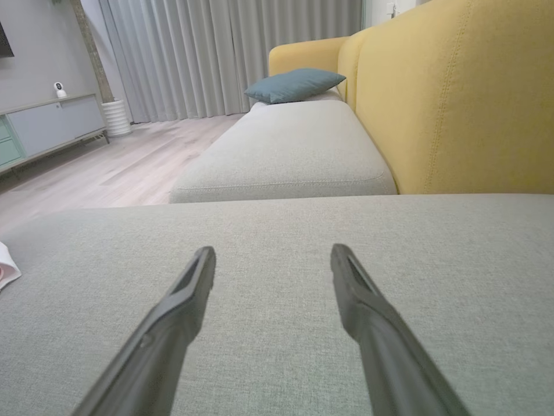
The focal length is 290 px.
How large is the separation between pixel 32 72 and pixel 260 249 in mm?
3261

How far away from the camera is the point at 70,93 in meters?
2.874

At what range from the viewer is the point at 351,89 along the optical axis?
5.300 feet

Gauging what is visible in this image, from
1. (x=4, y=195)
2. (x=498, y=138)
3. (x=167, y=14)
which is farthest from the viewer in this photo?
(x=167, y=14)

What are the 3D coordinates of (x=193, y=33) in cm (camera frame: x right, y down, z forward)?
(-97.9, -204.5, 347.0)

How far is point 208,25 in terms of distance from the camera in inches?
134.78

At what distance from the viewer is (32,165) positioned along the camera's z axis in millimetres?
2512

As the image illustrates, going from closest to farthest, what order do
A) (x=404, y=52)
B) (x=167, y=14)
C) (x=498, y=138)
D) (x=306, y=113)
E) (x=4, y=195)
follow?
(x=498, y=138) → (x=404, y=52) → (x=306, y=113) → (x=4, y=195) → (x=167, y=14)

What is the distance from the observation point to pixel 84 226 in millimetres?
474

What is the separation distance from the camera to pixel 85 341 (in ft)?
0.814

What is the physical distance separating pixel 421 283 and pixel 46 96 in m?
3.431

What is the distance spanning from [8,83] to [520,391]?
332.8 cm

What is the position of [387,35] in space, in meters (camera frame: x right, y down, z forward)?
(0.334, -0.522, 0.908)

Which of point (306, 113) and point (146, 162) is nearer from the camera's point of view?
point (306, 113)

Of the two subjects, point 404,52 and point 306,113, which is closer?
point 404,52

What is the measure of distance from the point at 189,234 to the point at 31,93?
3.066m

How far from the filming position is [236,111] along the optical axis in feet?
12.560

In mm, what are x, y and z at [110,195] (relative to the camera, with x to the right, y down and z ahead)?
(-970, -71, 1645)

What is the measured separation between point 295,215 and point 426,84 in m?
0.364

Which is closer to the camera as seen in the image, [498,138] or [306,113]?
[498,138]

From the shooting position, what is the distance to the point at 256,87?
1.845 meters

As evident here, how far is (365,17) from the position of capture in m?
2.936

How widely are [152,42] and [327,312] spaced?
4.217m
